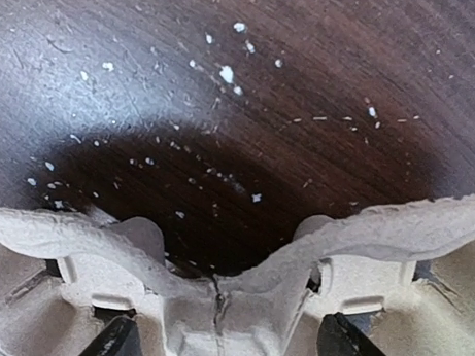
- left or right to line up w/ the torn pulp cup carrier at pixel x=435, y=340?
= right
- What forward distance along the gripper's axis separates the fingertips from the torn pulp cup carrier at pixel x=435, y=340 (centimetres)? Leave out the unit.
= 0.5
